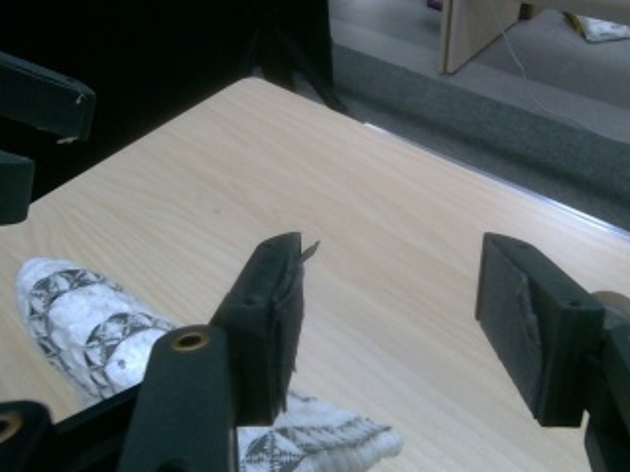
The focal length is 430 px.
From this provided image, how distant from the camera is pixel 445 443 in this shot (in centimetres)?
28.3

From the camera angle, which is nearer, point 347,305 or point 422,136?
point 347,305

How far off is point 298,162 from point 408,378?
274mm

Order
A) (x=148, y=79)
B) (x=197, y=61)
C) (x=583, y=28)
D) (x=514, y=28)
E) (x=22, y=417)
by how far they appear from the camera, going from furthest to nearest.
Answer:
(x=514, y=28)
(x=583, y=28)
(x=197, y=61)
(x=148, y=79)
(x=22, y=417)

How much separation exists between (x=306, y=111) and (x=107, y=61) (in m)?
0.743

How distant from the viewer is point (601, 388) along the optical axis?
2.50 inches

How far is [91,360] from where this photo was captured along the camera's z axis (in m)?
0.147

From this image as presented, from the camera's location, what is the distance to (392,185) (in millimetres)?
447

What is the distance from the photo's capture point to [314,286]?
0.381 meters

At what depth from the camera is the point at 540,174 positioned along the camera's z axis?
1.265 m

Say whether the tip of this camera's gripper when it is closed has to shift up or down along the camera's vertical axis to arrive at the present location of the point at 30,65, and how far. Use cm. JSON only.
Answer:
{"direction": "up", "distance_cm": 7.9}

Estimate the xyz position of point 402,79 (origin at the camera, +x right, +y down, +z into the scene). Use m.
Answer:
(0.349, -0.619, 1.665)

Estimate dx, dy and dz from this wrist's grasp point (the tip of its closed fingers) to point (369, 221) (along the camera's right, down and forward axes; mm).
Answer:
(36, -21, 308)

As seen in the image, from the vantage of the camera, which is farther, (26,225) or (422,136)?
(422,136)

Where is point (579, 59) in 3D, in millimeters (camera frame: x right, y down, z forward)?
(1046, -698, 1595)

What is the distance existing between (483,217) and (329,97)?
1.170 m

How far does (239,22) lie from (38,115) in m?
1.297

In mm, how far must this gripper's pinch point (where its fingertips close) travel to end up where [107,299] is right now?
106

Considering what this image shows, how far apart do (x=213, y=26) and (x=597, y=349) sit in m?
1.395

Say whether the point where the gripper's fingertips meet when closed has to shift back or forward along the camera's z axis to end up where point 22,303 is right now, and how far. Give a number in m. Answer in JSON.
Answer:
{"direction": "forward", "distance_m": 0.059}

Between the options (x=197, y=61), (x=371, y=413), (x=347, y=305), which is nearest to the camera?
(x=371, y=413)

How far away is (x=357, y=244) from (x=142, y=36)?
0.982 meters

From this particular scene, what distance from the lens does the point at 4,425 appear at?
0.183 feet

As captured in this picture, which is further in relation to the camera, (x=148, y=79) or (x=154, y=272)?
(x=148, y=79)

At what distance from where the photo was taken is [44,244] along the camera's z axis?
46.2cm

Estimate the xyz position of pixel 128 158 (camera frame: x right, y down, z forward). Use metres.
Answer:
(-0.223, -0.094, 0.536)

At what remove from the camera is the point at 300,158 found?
19.46 inches
